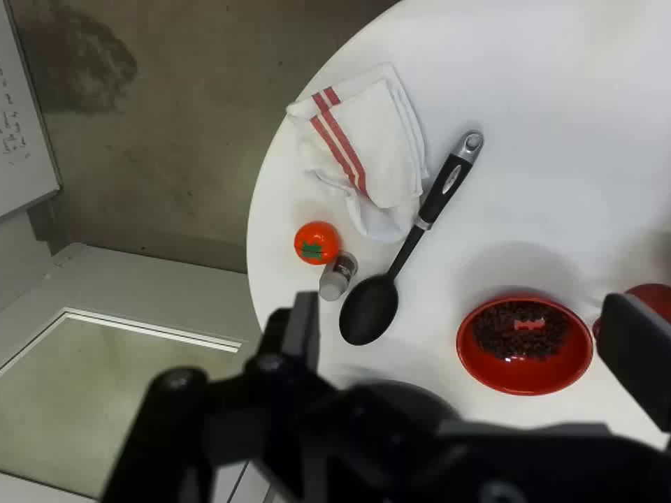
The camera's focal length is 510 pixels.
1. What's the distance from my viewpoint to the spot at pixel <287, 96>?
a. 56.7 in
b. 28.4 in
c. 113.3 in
a
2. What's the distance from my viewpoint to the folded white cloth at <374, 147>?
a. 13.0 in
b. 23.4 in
b
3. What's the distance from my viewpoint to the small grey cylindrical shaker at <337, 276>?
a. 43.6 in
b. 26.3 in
b
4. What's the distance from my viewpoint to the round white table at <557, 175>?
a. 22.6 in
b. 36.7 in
a
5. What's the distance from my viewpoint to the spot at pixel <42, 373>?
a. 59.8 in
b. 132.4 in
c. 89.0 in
a
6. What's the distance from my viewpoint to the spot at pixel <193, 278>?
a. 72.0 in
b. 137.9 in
a
